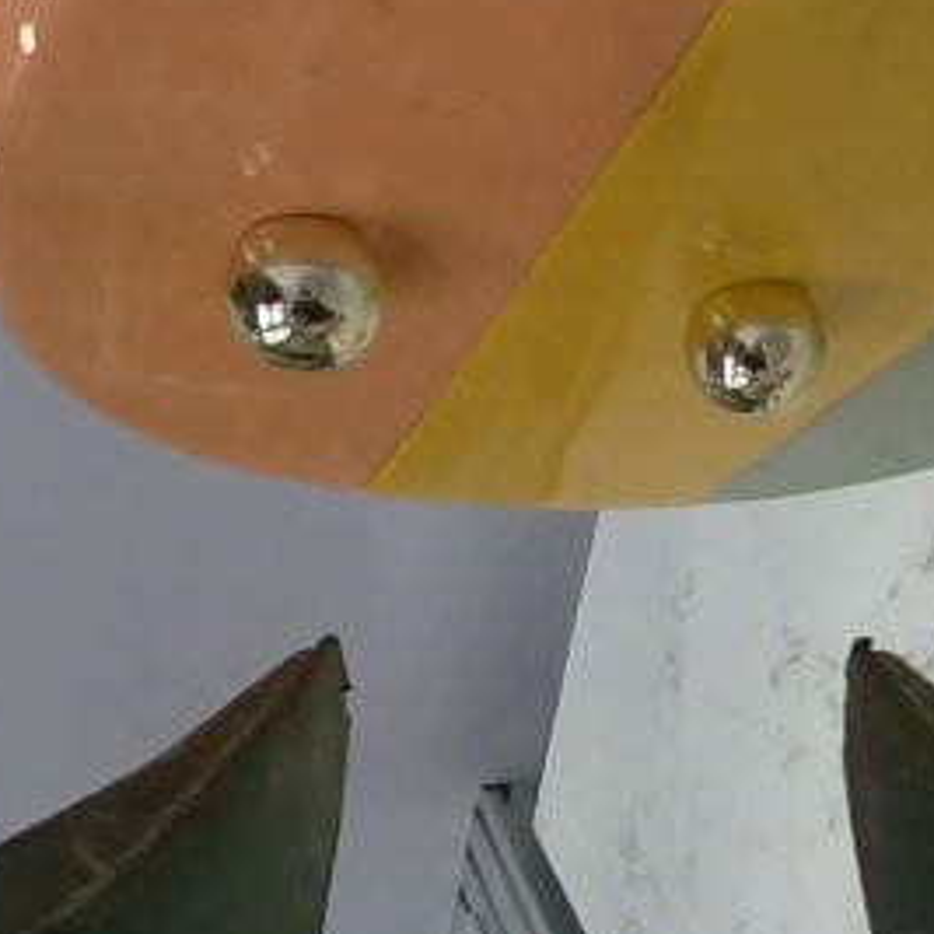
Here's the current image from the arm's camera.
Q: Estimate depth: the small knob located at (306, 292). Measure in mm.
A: 187 mm
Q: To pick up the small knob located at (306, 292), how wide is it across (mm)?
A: 20 mm
